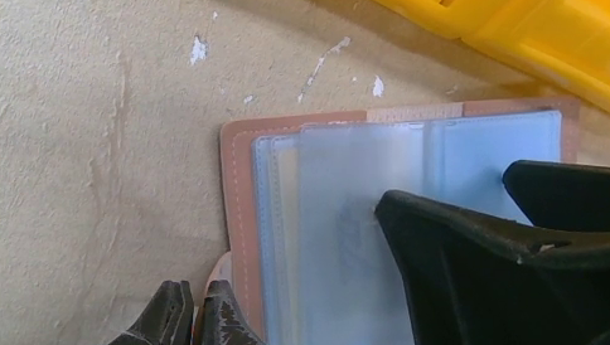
From the viewpoint of this shot, is point (97,304) under 10 in away?
A. No
B. Yes
-> B
Is point (417,184) located more distant from the camera compared to point (8,266)?
A. Yes
B. No
-> A
quick q: point (558,194) farther from cam than point (51,53)?
A. No
B. Yes
-> B
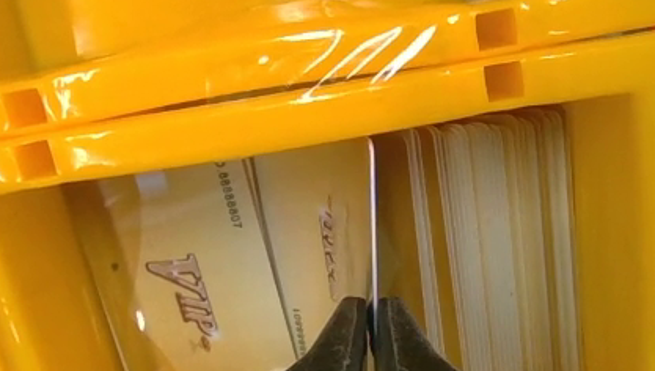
From the viewpoint of this shot, is point (142,365) under 22 in away?
A. Yes
B. No
-> A
Is point (435,260) located more distant from the camera compared to point (263,60)?
A. Yes
B. No
-> A
quick q: point (126,22) farther from cam than point (622,77)?
A. Yes
B. No
-> A
